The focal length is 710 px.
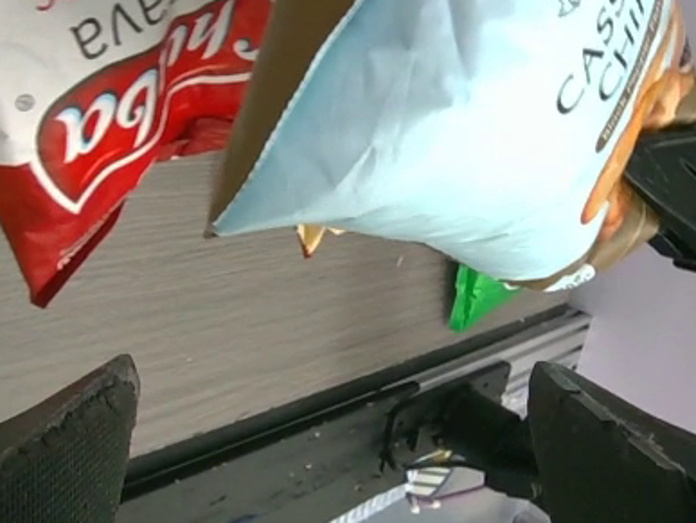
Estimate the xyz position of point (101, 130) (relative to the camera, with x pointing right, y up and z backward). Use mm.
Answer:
(-88, 47, -254)

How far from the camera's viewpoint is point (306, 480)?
1.816 feet

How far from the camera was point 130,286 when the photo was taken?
0.37 metres

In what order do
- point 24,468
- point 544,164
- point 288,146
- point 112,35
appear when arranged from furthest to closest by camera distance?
point 112,35
point 544,164
point 288,146
point 24,468

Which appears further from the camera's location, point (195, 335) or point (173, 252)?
point (195, 335)

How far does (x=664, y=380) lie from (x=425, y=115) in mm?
795

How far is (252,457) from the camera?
496 millimetres

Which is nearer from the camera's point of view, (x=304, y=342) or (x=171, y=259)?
(x=171, y=259)

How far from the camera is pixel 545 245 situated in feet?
0.79

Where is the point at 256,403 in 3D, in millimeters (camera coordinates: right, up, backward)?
(-63, -97, -480)

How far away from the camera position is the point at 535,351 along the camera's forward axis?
80.6 cm

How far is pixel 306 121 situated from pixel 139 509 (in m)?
0.34

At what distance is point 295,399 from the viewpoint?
0.51 m

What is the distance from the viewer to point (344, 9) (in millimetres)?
165

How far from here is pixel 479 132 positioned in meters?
0.18

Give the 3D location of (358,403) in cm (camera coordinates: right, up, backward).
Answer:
(0.9, -11.7, -57.9)

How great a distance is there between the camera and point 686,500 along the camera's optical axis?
81 mm

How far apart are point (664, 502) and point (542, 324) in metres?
0.76

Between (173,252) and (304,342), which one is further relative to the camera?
(304,342)

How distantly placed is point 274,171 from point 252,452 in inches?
14.37

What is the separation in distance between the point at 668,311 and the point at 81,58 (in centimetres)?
77.6

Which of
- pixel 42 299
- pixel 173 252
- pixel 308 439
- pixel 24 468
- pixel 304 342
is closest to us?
pixel 24 468

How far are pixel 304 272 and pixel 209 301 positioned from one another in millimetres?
77
